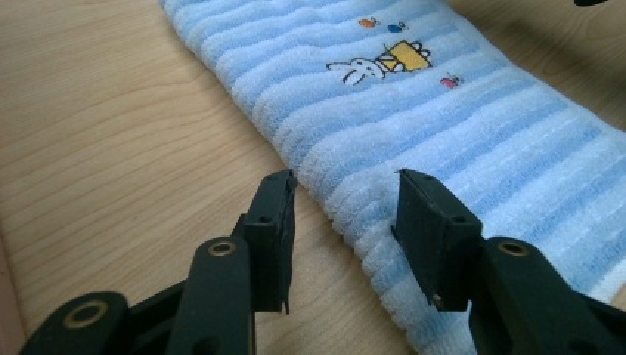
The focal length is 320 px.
* **the point at (365,95) camera depth:** 147 mm.
* **the point at (448,335)-to-point at (521,80) depth gap:** 75 mm.
* **range to the point at (207,278):** 60 mm.
* **estimated 3D distance, the point at (260,178) to the point at (197,90):** 67 mm.
* **dist the point at (365,95) to the point at (448,335):** 102 mm.
* **how much farther the point at (197,90) is than the point at (406,268):** 77 mm.
* **camera range to the point at (260,178):** 142 mm.
* **range the point at (406,268) to the point at (207,278):** 58 mm.
